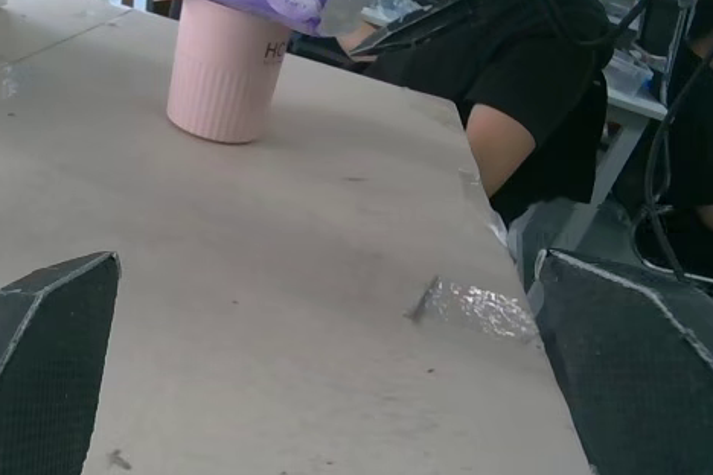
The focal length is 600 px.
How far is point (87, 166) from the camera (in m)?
0.362
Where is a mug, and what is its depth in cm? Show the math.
Location: (226, 73)
Opposite edges: (203, 137), (238, 11)
Size in the image = √((238 − 203)² + (137 − 11)²) = 131 px
Actual size ≈ 9.2 cm
Depth = focal length × actual size ÷ size in the image = 600 × 9.2 ÷ 131 = 42.1 cm
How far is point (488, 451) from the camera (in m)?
0.245
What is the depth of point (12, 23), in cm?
55.5
